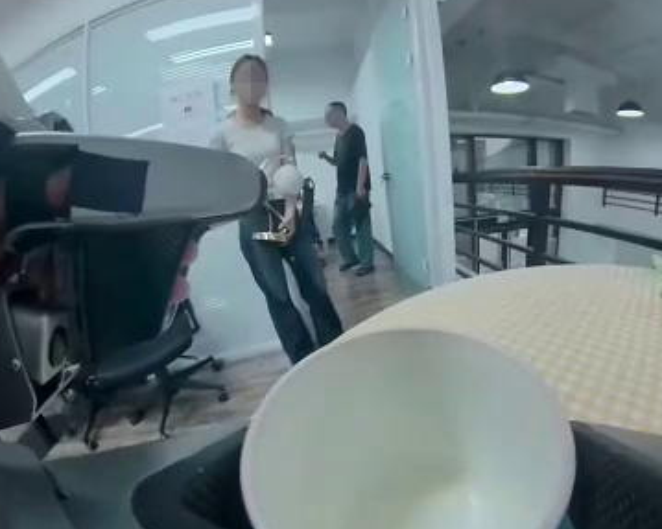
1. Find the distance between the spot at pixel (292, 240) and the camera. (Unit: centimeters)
Close to 146.2 centimeters.
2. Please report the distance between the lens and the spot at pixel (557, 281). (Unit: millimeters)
Roughly 407 millimeters from the viewpoint.
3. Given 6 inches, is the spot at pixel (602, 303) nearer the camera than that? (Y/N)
N.
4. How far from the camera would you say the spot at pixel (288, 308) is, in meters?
Roughly 1.489 meters.
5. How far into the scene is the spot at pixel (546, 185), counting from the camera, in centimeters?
About 93.3 centimeters from the camera.
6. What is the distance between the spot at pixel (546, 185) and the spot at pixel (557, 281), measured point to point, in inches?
My estimate is 31.7 inches.
